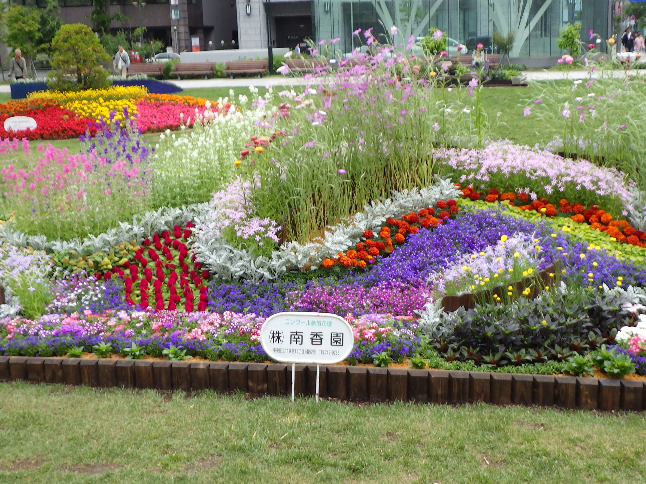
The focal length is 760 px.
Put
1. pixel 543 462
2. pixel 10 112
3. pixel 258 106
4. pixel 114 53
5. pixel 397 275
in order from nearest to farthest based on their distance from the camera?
pixel 543 462 < pixel 397 275 < pixel 258 106 < pixel 10 112 < pixel 114 53

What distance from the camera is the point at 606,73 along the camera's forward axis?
298 inches

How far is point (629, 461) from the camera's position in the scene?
3.26 metres

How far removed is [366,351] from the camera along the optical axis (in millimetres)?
4202

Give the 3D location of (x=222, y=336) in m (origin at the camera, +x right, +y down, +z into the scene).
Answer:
(-0.58, 0.55, 4.46)

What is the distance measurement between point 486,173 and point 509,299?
2356mm

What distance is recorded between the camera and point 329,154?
595 centimetres

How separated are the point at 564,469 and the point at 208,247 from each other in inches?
132

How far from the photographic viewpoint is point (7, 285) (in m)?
5.29

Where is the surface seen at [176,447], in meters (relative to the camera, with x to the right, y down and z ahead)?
(-0.67, 0.94, 3.51)

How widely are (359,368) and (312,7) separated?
34737 mm

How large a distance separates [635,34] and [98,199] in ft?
96.9

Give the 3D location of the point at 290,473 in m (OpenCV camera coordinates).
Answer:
(-0.14, 0.99, 3.28)

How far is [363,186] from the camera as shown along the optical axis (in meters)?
6.34

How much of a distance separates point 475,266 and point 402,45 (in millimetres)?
3097

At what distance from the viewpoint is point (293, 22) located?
1944 inches

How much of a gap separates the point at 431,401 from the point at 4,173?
4.56m

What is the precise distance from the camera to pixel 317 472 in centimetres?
328

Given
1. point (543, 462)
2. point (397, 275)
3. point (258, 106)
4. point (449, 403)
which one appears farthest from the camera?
point (258, 106)

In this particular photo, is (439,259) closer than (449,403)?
No

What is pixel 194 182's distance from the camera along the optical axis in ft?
23.8

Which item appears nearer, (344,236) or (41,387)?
(41,387)

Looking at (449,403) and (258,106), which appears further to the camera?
(258,106)
